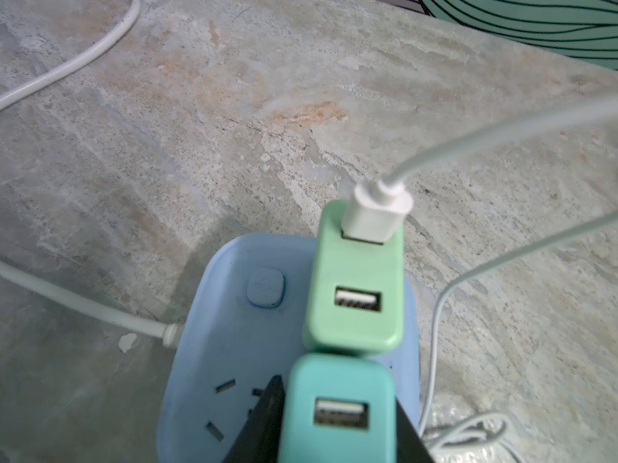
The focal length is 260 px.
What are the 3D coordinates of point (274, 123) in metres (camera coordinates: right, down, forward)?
(-0.023, -0.071, 0.186)

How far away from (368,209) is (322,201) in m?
0.10

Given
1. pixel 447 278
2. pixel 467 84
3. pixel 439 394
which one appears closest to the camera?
pixel 439 394

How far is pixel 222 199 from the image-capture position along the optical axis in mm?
162

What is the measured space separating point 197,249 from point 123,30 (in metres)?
0.18

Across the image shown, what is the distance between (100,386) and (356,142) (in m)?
0.19

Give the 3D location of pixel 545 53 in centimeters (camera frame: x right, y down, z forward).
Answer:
(23.2, -16.3, 24.0)

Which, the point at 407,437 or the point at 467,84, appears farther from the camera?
the point at 467,84

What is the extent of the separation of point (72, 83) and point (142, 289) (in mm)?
149

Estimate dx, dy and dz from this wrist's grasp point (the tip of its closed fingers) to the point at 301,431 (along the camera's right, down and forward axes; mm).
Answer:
(-9, -9, -34)

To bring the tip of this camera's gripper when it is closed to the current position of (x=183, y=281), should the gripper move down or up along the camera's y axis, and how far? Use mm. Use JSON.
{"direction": "up", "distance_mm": 27}

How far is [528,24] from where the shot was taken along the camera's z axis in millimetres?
282

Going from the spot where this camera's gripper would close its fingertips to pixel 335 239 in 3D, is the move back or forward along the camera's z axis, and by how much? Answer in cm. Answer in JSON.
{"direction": "back", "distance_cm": 1.8}

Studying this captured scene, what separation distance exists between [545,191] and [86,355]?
29.5 cm

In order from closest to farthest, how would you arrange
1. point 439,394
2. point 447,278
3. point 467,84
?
1. point 439,394
2. point 447,278
3. point 467,84

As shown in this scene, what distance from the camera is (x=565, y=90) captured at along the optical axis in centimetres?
22.2

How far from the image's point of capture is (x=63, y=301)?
0.453ft

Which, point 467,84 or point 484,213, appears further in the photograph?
point 467,84

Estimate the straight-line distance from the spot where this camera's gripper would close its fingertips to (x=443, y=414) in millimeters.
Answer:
77

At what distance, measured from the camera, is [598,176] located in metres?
0.19

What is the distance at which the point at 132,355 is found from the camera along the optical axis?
0.13 metres

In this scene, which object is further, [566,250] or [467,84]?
[467,84]

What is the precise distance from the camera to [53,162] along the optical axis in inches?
6.54

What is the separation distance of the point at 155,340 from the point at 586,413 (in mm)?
228

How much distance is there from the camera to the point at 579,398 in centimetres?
13.0

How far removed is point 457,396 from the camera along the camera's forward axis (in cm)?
12.8

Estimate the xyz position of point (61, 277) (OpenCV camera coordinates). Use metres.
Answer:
(-0.126, 0.022, 0.142)
